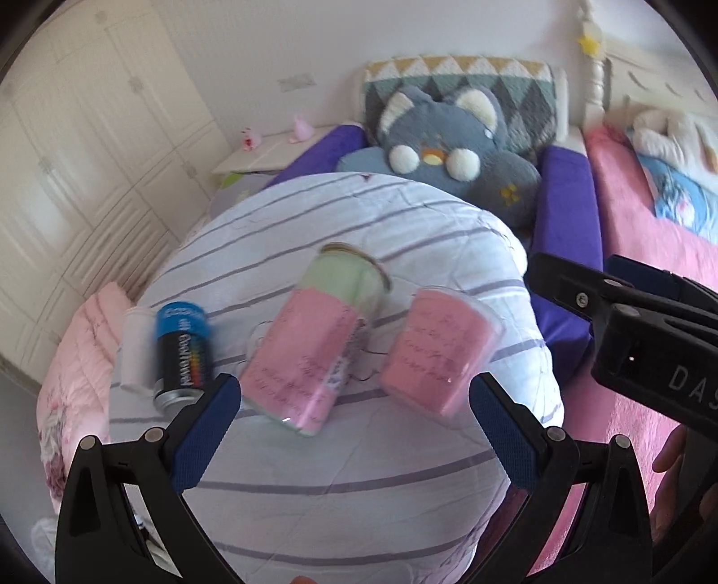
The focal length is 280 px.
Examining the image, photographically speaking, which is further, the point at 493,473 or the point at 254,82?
the point at 254,82

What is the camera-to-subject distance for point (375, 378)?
0.204m

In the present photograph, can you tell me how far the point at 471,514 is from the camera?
0.407 feet

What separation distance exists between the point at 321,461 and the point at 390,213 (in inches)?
10.24

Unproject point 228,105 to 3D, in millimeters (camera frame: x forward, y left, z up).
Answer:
(1423, 854, 1303)

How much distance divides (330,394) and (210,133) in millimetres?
2225

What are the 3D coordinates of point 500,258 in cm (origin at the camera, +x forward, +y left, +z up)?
(23.5, -14.1, 3.6)

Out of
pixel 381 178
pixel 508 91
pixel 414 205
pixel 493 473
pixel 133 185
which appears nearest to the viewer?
pixel 493 473

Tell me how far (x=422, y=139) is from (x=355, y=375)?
717 millimetres

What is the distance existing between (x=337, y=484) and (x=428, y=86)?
97.7 centimetres

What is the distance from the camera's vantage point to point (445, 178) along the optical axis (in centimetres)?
68.8

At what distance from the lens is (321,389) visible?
165mm

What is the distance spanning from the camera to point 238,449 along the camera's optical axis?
19.5 centimetres

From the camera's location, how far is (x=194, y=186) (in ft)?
5.592

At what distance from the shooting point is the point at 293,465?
0.178 metres

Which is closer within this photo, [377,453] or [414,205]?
[377,453]

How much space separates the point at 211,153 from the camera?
1708 millimetres

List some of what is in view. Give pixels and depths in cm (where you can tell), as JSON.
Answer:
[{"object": "pink cup", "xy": [438, 351], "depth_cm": 14.6}, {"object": "white cup", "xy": [135, 348], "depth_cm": 23.9}, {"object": "white striped cloth", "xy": [341, 454], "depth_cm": 17.4}, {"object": "pink-and-green canister", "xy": [314, 342], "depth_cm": 17.2}, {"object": "pink quilt", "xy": [76, 360]}, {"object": "black-and-blue can", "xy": [182, 355], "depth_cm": 21.0}]
